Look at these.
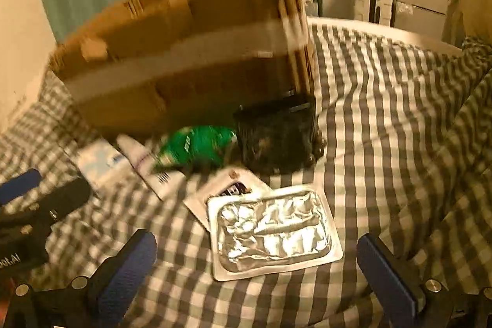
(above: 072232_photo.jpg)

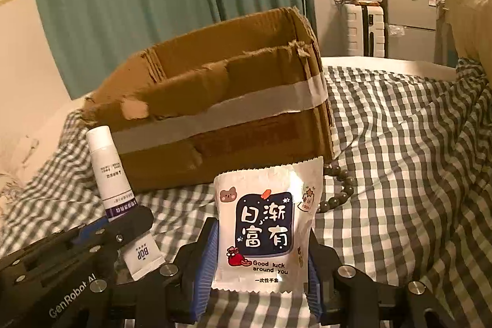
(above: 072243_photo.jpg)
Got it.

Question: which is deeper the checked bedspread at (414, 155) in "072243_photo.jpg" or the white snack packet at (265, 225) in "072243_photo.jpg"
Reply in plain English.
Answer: Of the checked bedspread at (414, 155) in "072243_photo.jpg" and the white snack packet at (265, 225) in "072243_photo.jpg", the one with the larger depth is the checked bedspread.

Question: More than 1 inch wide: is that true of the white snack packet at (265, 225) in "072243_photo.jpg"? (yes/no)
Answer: Yes.

